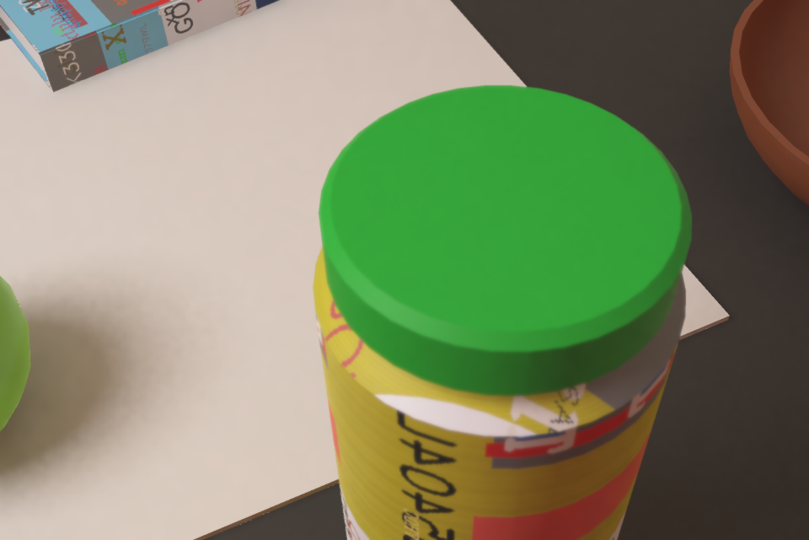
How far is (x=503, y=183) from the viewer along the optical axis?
156 millimetres

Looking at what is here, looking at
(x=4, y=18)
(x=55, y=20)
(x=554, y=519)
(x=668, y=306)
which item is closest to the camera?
(x=668, y=306)

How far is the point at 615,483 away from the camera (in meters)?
0.175

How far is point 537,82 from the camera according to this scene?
419mm

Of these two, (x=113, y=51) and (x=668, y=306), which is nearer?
(x=668, y=306)

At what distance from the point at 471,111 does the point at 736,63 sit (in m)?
0.218

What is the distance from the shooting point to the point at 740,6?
452 mm

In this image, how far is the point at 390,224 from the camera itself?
15.0 cm

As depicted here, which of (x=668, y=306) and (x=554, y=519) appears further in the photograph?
(x=554, y=519)

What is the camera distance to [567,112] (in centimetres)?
16.7

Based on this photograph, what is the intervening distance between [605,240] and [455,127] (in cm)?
3.4

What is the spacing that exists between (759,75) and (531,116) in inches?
9.92

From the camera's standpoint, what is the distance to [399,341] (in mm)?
143

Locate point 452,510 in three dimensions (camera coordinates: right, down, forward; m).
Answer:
(0.008, 0.041, 0.168)

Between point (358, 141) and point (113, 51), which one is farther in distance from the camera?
point (113, 51)

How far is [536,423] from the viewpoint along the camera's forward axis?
0.487ft

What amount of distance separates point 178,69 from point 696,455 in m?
0.268

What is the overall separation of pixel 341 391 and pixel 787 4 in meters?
0.306

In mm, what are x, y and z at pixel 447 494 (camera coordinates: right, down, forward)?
(7, 38, 165)

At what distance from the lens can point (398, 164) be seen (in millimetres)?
159

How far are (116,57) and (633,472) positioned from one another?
323mm

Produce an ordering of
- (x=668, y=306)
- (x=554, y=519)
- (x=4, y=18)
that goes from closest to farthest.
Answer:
(x=668, y=306)
(x=554, y=519)
(x=4, y=18)

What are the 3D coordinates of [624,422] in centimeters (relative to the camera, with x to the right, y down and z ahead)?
(3.5, 2.4, 15.7)
